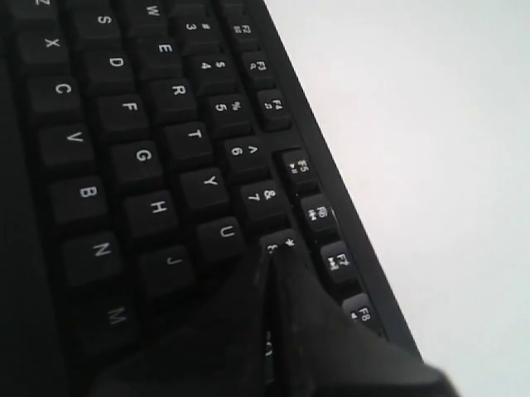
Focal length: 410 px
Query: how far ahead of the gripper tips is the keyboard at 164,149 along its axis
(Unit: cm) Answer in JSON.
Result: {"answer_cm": 3.3}
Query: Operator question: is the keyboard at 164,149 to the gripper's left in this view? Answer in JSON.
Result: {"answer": true}
